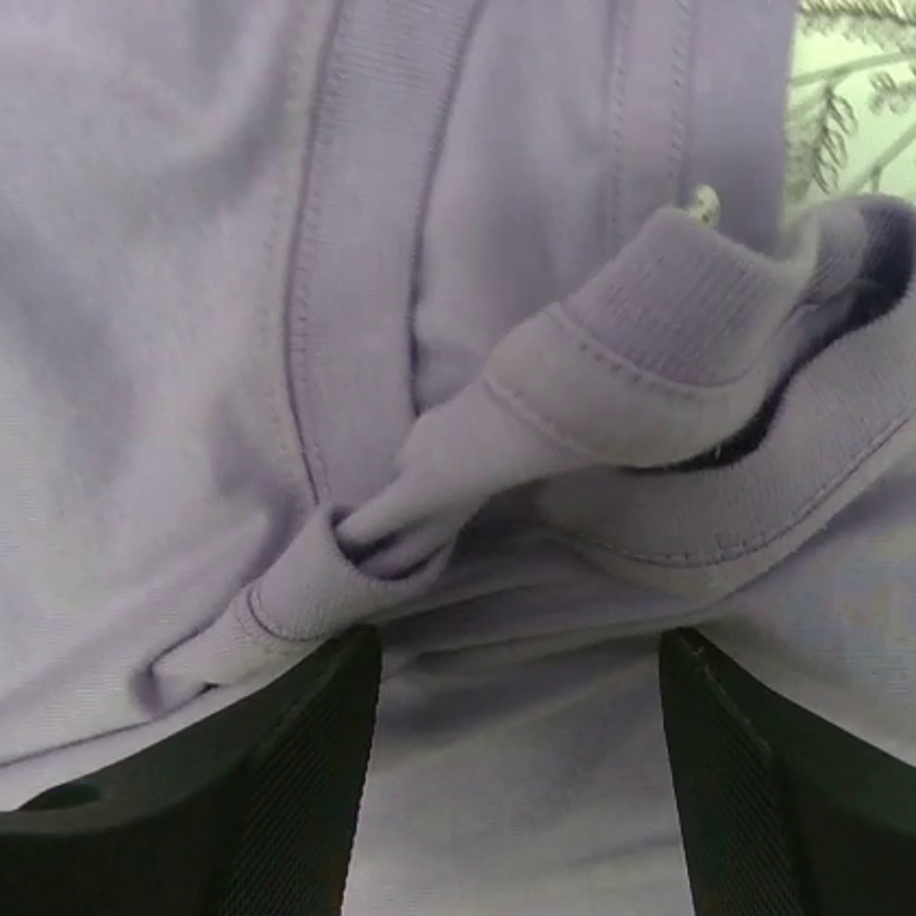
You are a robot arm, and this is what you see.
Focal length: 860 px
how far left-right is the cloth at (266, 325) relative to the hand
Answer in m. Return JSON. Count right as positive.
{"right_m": -0.04}
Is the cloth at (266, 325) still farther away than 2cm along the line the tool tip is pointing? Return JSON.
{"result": true}
